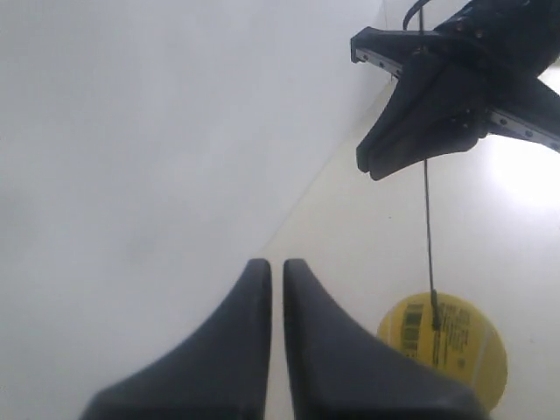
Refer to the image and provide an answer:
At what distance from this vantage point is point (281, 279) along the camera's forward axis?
11.0 cm

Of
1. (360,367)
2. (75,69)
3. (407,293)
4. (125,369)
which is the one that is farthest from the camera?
(407,293)

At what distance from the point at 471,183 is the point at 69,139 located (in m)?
0.571

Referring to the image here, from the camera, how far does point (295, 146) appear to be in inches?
27.69

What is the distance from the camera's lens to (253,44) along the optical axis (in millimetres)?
572

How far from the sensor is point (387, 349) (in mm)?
72

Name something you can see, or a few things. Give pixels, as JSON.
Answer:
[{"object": "ball", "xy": [445, 346]}]

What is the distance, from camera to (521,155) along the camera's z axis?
0.715 metres

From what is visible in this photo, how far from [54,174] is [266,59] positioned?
0.345m

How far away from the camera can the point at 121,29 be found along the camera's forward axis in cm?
39.5

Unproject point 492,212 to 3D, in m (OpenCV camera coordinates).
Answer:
(0.297, 0.030, 0.602)

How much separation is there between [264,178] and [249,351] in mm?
563

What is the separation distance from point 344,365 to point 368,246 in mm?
547

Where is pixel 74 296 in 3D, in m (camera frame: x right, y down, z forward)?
(-0.177, 0.092, 0.379)

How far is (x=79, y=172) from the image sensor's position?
371 millimetres

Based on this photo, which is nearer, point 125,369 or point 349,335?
point 349,335

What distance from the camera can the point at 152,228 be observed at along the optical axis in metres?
0.449

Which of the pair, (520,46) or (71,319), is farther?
(71,319)
